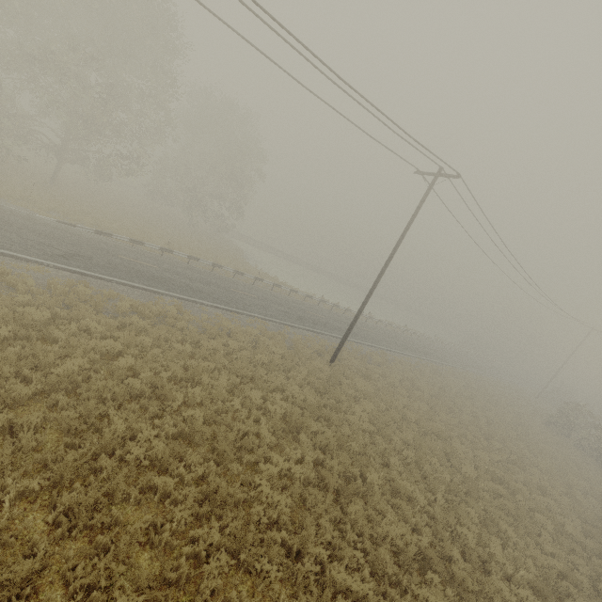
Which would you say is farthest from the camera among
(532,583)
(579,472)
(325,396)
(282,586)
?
(579,472)

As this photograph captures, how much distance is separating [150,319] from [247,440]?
7.32 meters

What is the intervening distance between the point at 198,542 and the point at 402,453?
925 cm

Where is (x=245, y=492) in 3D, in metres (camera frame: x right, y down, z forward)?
(-1.41, 4.83, 7.59)

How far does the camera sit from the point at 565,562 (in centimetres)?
998

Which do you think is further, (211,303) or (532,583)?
(211,303)

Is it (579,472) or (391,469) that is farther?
(579,472)

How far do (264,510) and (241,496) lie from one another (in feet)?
2.18

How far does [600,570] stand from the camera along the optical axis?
1083 cm

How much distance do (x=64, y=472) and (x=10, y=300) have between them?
23.7 ft

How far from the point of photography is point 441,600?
687cm

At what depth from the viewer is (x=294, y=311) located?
24750 millimetres

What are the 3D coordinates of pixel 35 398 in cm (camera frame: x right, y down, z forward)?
(-642, 235, 727)

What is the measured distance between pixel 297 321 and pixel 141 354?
13.5 m

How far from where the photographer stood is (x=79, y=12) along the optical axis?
22953 millimetres

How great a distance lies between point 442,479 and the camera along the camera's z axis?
11.9 m

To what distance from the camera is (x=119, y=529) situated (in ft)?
18.8

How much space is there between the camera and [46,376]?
317 inches

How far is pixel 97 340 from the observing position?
9.64 meters

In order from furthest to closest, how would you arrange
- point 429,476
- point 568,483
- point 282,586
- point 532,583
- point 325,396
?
point 568,483 > point 325,396 > point 429,476 > point 532,583 > point 282,586

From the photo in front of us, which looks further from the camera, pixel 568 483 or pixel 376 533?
pixel 568 483
